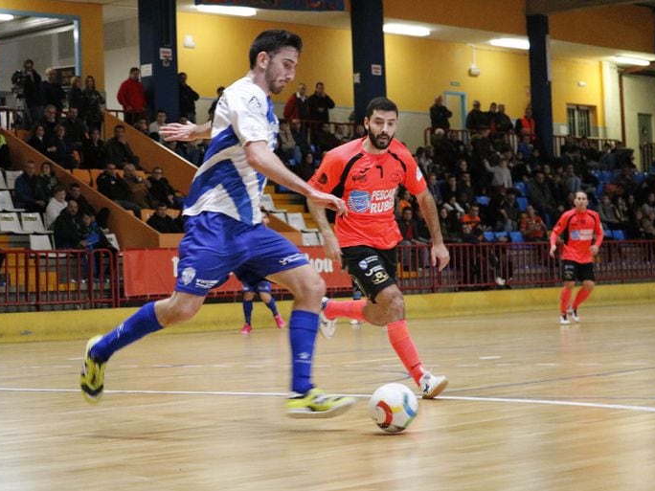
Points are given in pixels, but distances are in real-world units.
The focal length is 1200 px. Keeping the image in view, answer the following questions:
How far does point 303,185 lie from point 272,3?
19798 millimetres

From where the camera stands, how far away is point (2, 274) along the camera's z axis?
1845 centimetres

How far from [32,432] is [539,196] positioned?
25640 mm

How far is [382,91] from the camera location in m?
30.7

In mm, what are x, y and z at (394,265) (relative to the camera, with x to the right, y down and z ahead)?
(509, 154, 9210)

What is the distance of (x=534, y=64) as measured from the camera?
36.1 metres

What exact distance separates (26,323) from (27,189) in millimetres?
3969

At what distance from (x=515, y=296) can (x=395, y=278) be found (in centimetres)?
1725

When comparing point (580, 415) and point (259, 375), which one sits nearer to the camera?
point (580, 415)

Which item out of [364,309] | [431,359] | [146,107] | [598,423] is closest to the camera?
[598,423]

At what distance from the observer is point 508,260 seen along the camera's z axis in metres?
26.0

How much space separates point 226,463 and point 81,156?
19431 mm

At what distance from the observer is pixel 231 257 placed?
260 inches

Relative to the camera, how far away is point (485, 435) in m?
6.04

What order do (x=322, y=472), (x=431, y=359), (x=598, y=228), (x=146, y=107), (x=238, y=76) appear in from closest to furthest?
(x=322, y=472), (x=431, y=359), (x=598, y=228), (x=146, y=107), (x=238, y=76)

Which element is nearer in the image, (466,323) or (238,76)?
(466,323)

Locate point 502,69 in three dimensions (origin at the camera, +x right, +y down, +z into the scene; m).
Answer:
(5.91, -5.96, 40.77)

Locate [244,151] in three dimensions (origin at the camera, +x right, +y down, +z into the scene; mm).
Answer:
(-449, -509, 6514)

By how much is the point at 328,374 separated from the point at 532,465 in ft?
17.3

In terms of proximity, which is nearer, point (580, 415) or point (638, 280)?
point (580, 415)

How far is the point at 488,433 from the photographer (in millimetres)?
6101

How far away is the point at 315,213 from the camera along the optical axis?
8.87m

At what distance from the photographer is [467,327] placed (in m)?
18.8
